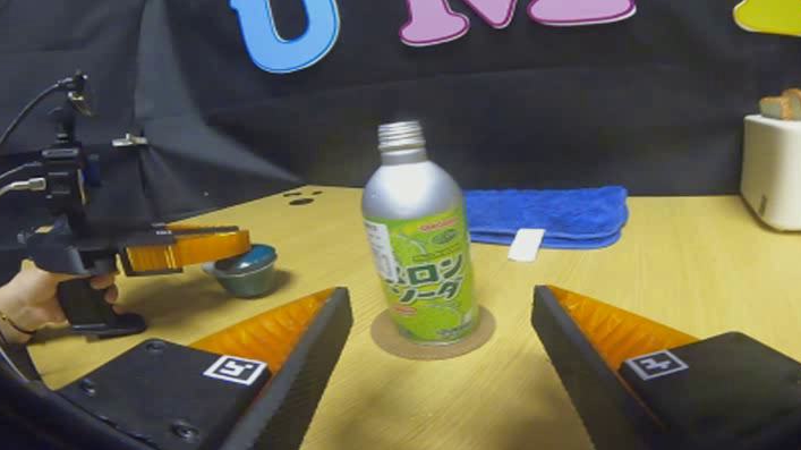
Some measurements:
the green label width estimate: 5.7 cm
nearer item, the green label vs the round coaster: The green label
